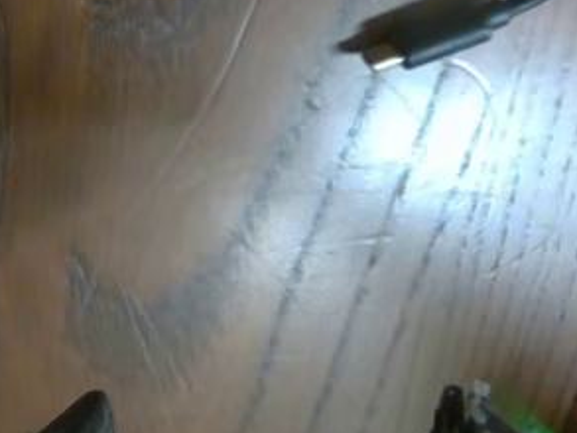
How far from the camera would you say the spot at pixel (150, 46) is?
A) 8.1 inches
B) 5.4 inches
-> B) 5.4 inches
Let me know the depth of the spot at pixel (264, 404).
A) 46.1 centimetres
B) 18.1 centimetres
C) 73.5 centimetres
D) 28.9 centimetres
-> B) 18.1 centimetres
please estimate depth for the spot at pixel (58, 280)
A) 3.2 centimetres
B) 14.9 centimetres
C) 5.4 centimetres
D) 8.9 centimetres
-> B) 14.9 centimetres
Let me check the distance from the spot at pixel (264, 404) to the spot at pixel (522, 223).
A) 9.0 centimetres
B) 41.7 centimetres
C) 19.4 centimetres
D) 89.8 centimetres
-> A) 9.0 centimetres
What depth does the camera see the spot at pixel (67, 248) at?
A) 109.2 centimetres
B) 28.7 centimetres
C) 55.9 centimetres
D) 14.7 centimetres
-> D) 14.7 centimetres
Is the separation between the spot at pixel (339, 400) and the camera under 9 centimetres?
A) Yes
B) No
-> B) No
